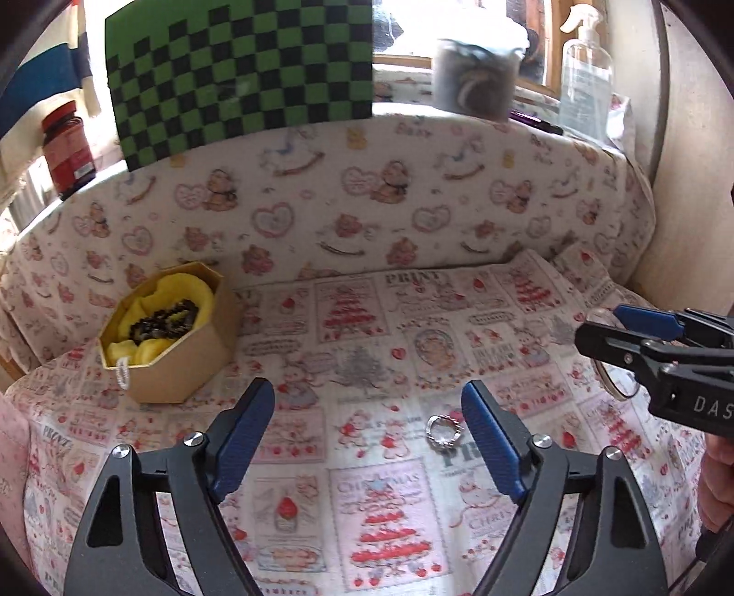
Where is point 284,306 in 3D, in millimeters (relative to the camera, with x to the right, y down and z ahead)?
(-69, 1, 233)

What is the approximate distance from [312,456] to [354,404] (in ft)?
0.137

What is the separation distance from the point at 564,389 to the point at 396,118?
0.230 m

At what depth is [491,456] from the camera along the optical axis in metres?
0.078

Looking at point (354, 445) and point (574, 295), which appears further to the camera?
point (574, 295)

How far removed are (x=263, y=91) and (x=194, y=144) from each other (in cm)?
5.5

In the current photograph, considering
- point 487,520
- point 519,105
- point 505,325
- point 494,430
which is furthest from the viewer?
point 519,105

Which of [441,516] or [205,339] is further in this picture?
[205,339]

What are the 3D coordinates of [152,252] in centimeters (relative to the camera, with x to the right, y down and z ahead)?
(-19.2, -4.9, 19.9)

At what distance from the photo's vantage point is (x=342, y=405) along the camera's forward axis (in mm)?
165

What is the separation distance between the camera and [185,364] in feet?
0.496

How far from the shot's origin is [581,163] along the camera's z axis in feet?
0.659

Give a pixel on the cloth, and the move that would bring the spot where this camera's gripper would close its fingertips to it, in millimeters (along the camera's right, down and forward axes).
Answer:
[367, 321], offset (2, -23, 88)

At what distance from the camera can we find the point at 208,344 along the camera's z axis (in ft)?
0.534

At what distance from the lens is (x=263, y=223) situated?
209 mm

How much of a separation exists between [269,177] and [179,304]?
130 mm

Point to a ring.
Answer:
(443, 429)

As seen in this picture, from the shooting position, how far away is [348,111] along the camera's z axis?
0.141 m

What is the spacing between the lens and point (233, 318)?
7.96 inches
